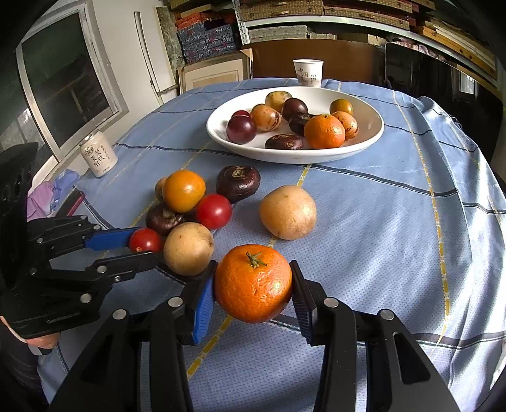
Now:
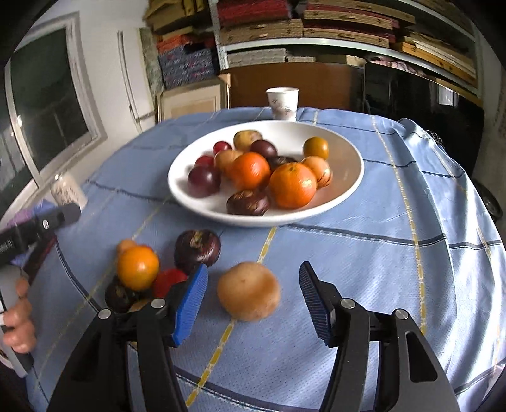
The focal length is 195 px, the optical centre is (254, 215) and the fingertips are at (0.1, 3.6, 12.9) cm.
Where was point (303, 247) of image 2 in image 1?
[334, 182]
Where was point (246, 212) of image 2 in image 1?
[284, 148]
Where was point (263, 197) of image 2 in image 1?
[298, 139]
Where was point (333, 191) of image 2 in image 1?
[359, 140]
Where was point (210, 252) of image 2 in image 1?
[251, 182]
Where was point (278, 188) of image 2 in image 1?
[312, 132]
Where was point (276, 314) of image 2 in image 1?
[312, 235]
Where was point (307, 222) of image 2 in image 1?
[336, 164]
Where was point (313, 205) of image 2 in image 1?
[343, 146]
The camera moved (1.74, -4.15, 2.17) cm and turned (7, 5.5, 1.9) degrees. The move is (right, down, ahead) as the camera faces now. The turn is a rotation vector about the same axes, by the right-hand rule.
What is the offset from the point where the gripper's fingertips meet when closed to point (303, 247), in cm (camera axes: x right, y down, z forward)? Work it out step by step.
Match in image 1: (334, 182)
Lens distortion: too large to triangulate
Depth ≈ 17.7 cm
Right of the camera ≈ 4.6 cm
Down from the camera ≈ 2.9 cm
From the fingertips = (right, down, depth) − fingertips = (4.6, 2.9, 17.7) − (0.1, 3.6, 12.9) = (4.5, -0.7, 4.8) cm
Between the fingers? no
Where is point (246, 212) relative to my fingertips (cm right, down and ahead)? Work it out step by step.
Match in image 1: (284, 148)
Lens distortion: too large to triangulate
Depth ≈ 17.5 cm
Right of the camera = (x − centre x) × depth / focal length = (246 − 254) × 17.5 / 195 = -0.7 cm
Down from the camera = (y − centre y) × depth / focal length = (212 − 215) × 17.5 / 195 = -0.3 cm
From the fingertips = (right, down, depth) − fingertips = (-0.7, -0.3, 17.5) − (0.1, 3.6, 12.9) = (-0.8, -3.9, 4.6) cm
Between the fingers? no
